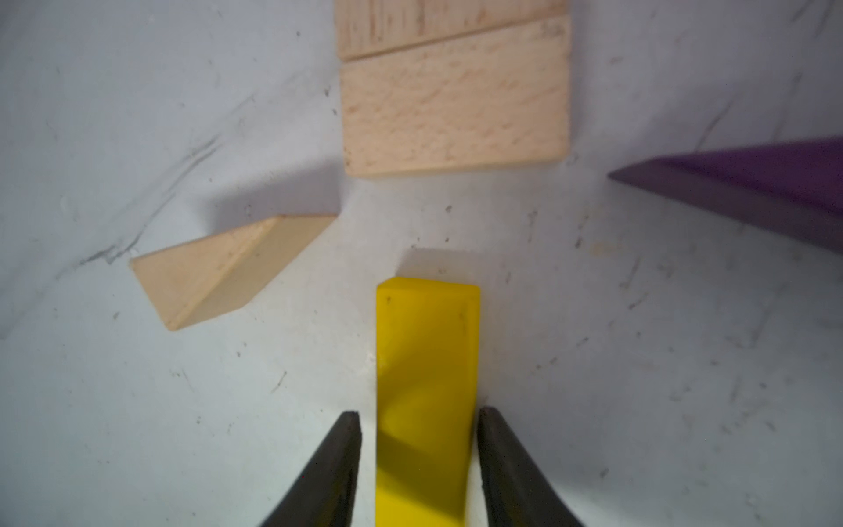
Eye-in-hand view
Image up/down needed from the gripper's centerline for the yellow bar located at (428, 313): up
the yellow bar distance from lens: 8 centimetres
